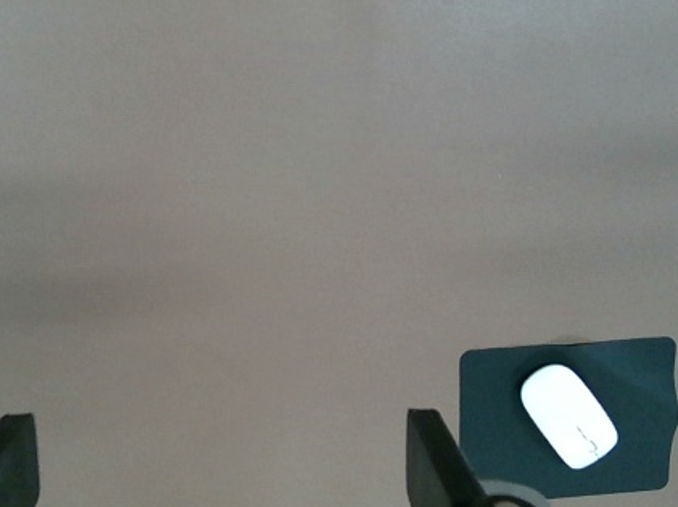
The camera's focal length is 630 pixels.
How wide must the gripper open to fit around the mouse in cm? Return JSON. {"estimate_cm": 5.8}
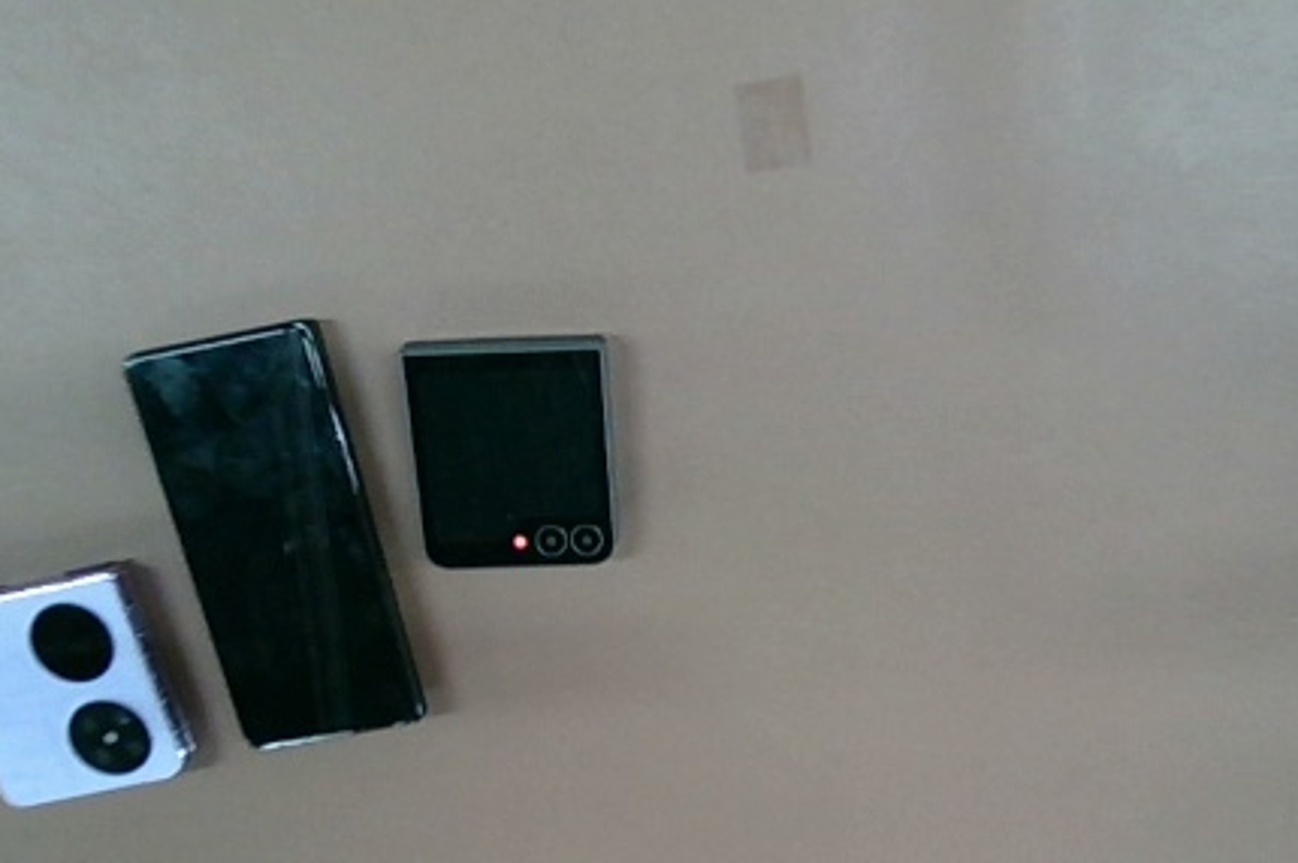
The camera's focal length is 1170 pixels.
How wide must the gripper open to fit around the black flip phone at pixel (242, 414) in cm? Return JSON. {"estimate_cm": 7.3}
